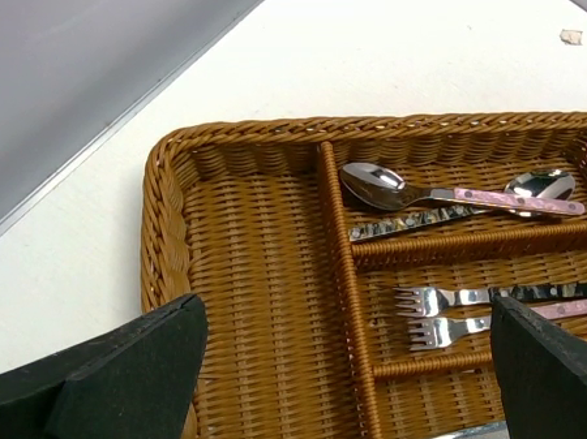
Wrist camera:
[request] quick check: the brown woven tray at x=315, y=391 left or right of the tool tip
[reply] left
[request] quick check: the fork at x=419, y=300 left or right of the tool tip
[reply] right
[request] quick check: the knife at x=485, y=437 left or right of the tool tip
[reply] right
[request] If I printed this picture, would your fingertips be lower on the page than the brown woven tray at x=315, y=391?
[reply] no
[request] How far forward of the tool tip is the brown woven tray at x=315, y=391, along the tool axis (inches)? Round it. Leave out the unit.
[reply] 3
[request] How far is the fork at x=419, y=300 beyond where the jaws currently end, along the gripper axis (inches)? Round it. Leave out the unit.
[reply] 6
